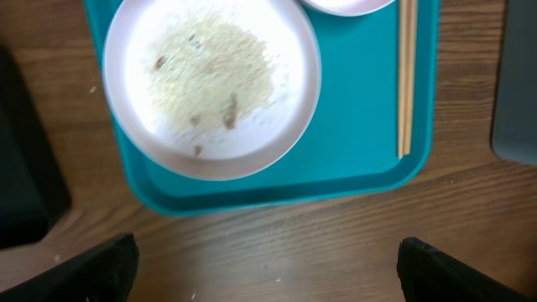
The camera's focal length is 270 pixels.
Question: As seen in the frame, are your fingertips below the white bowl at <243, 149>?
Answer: Yes.

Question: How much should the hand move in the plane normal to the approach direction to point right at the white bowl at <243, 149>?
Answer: Shift 2.5 cm to the left and 4.6 cm down.

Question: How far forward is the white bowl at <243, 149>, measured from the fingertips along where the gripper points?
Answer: 17.5 cm.

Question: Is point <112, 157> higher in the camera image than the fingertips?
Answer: Yes.

